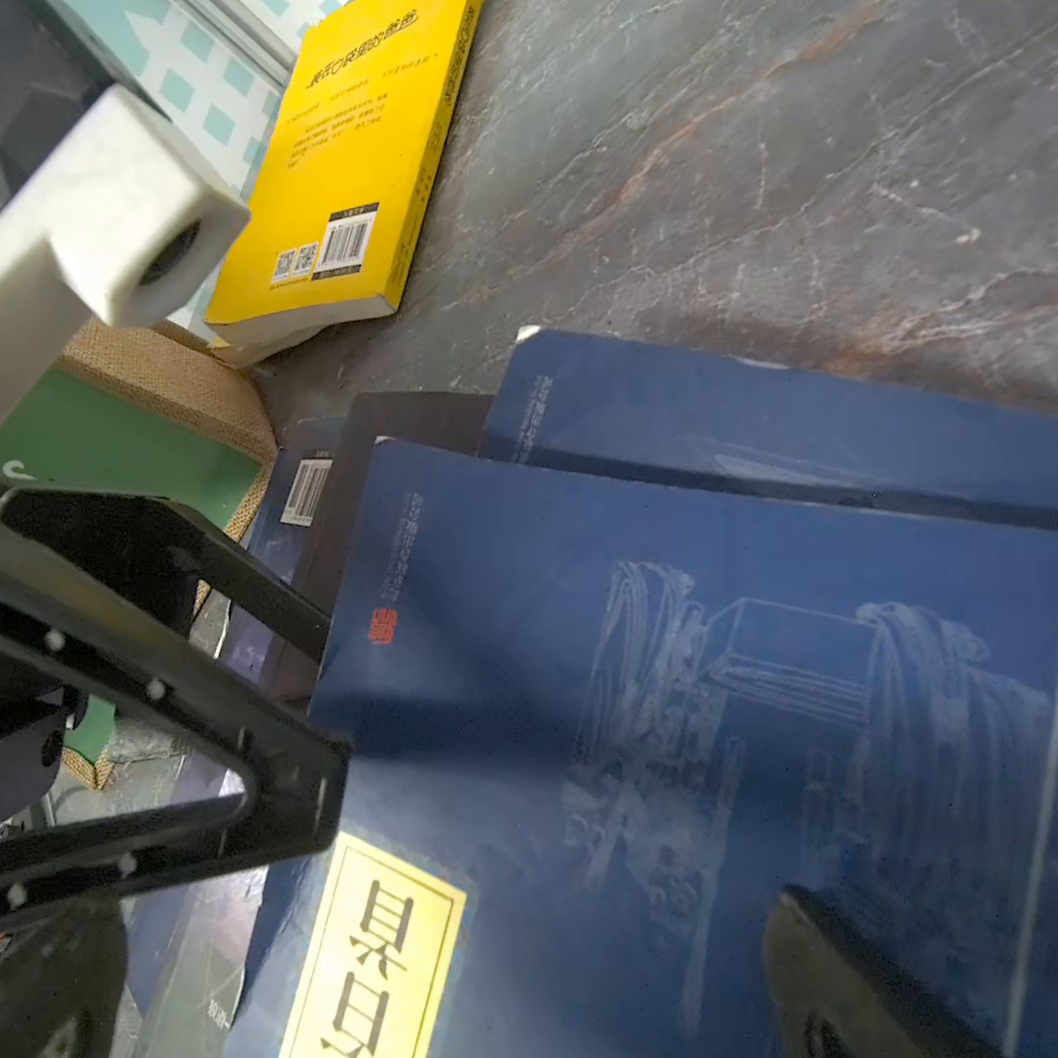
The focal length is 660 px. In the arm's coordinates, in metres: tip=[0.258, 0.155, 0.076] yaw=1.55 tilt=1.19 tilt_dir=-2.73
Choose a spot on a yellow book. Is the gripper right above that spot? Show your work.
Yellow book: at (317, 265)
Going straight down, the gripper lands at: (518, 945)
Offset right in the picture ≈ -0.133 m
Offset up in the picture ≈ 0.299 m
Picture right, in the arm's axes = (cos(yaw), sin(yaw)) = (cos(1.55), sin(1.55)) = (0.021, 1.000)
Picture up, in the arm's axes = (-sin(yaw), cos(yaw)) = (-1.000, 0.021)
Move = offset right * picture right + offset up * picture up = -0.133 * (0.021, 1.000) + 0.299 * (-1.000, 0.021) = (-0.302, -0.127) m
New position = tip + move = (0.258, 0.155) + (-0.302, -0.127) = (-0.044, 0.028) m
Distance to move = sqrt((-0.302)^2 + (-0.127)^2) = 0.328 m
Lined up (within 0.02 m)? 0.328 >= 0.02, so no
